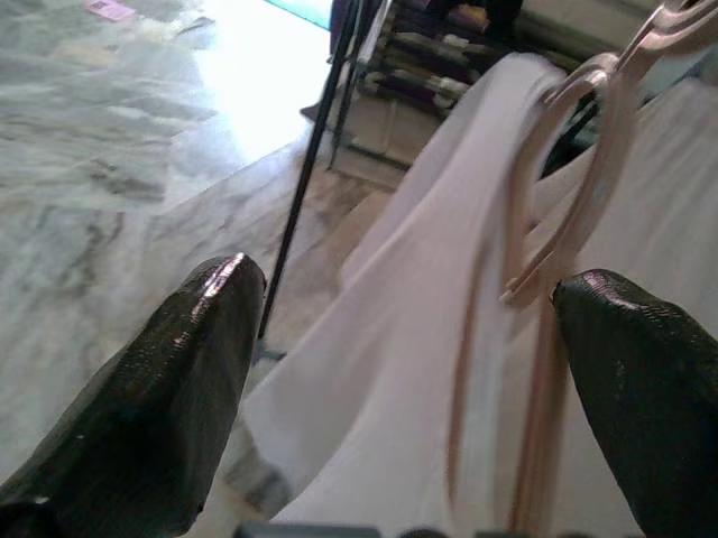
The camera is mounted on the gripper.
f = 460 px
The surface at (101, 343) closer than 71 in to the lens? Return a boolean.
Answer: True
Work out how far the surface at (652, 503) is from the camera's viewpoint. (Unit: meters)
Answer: About 0.070 m
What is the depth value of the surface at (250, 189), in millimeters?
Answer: About 1244 mm
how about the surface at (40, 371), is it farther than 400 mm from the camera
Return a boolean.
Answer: True
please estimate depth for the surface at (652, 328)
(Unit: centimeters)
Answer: About 7.2 cm
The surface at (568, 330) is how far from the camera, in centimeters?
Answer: About 9.7 cm
